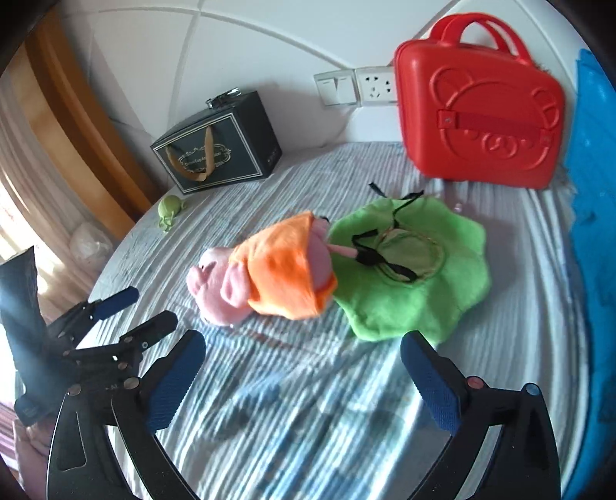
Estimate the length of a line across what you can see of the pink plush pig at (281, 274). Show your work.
True size ~ 19.3 cm
Edges: (198, 307), (351, 248)
Size in pixels = sqrt((351 - 198)**2 + (307 - 248)**2) = 164 px
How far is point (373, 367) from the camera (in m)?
0.217
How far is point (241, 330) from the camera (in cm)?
28.7
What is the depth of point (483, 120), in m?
0.209
